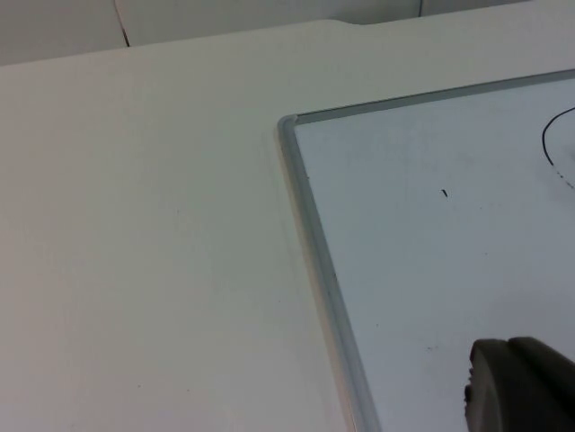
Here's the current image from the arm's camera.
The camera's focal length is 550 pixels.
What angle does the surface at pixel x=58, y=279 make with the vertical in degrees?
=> ~90 deg
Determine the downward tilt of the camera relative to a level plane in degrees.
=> ~48 deg
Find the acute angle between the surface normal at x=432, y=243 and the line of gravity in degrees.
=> ~1 deg
